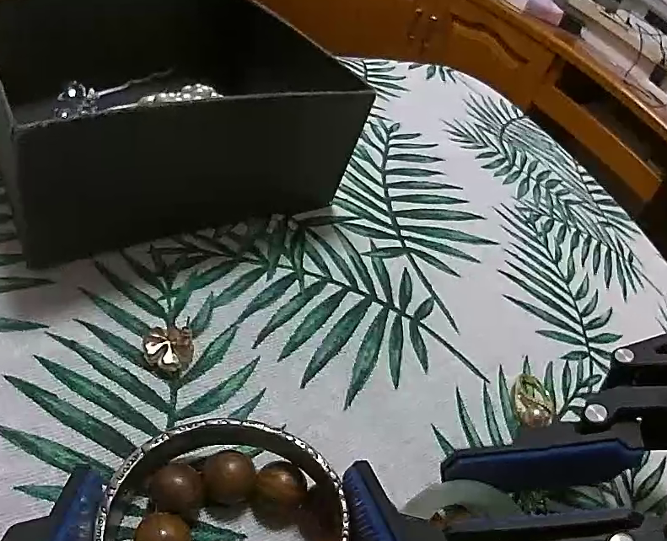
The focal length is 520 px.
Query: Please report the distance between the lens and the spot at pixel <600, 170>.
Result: Roughly 1177 mm.
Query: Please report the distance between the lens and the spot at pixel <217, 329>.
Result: Roughly 160 mm.
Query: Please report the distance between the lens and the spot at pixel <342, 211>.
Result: Roughly 224 mm.
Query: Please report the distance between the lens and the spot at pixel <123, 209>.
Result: Roughly 155 mm.
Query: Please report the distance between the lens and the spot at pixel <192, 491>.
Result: Roughly 112 mm.
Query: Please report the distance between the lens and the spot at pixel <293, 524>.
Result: Roughly 125 mm.
